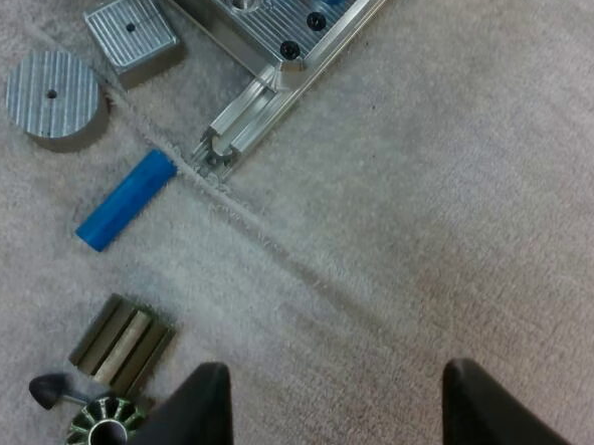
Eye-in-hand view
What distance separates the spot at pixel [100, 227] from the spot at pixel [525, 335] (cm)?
Roughly 26.0cm
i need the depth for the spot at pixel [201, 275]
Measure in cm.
Roughly 35.7cm
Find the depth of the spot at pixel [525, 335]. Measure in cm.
Roughly 37.7cm
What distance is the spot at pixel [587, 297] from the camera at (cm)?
Roughly 38.6cm
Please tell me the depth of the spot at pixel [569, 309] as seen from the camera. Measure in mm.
Roughly 383mm
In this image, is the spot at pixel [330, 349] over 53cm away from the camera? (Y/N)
N
